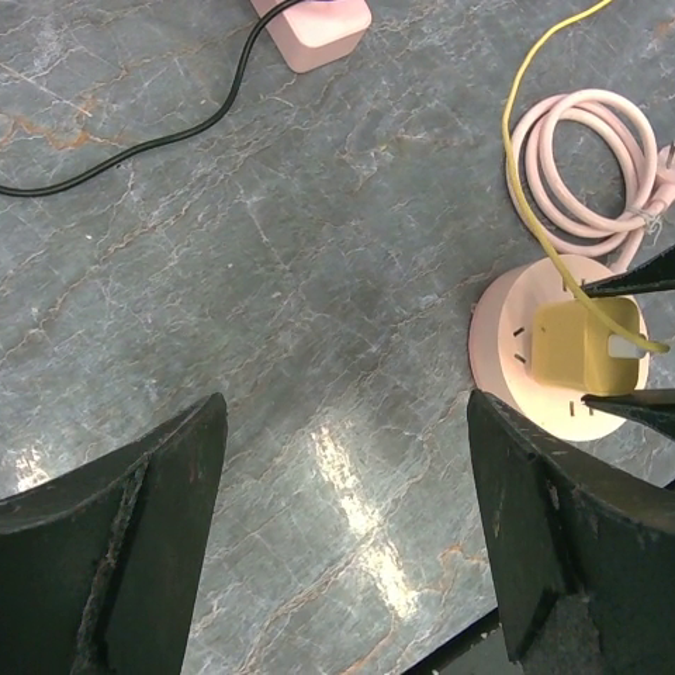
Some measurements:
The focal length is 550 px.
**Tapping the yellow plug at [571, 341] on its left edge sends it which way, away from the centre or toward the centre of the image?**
away from the centre

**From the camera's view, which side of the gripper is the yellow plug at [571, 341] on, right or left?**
right

